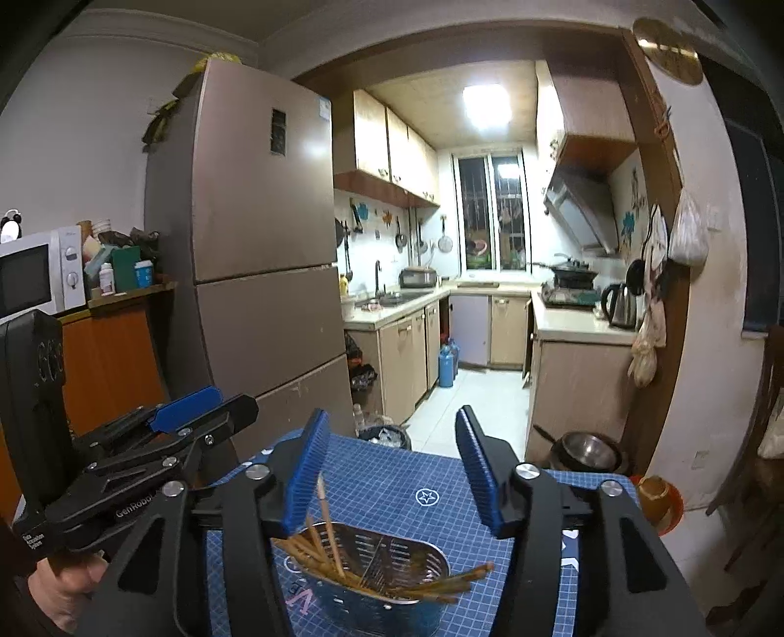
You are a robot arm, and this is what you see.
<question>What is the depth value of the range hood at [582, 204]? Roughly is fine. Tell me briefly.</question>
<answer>The range hood at [582, 204] is at a depth of 143 centimeters.</answer>
